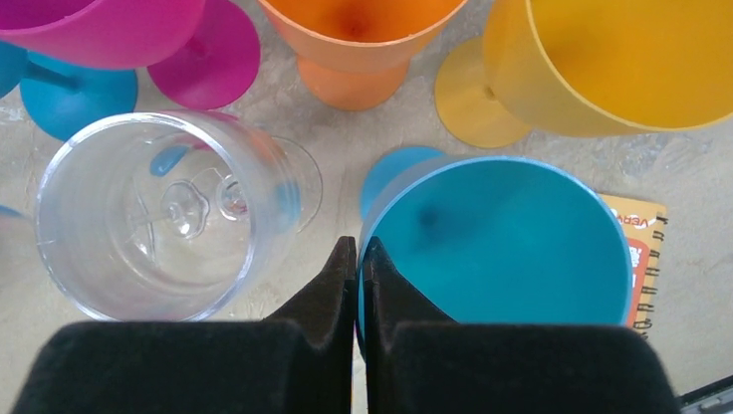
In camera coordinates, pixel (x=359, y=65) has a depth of 0.148 m.
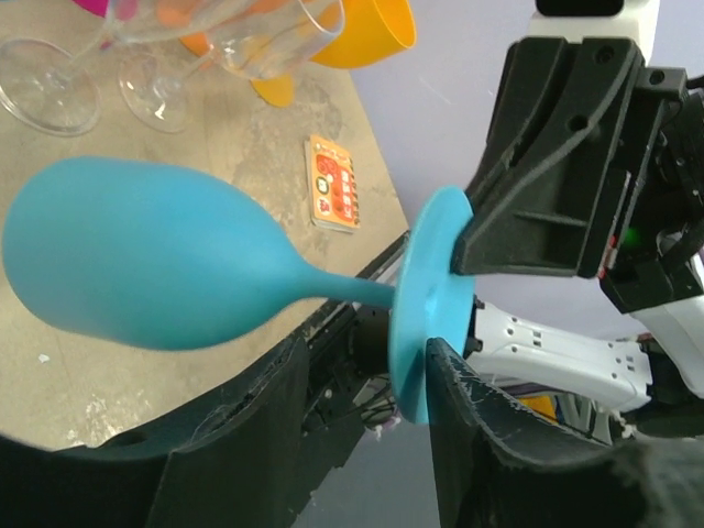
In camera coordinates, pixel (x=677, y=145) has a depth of 0.240 m.
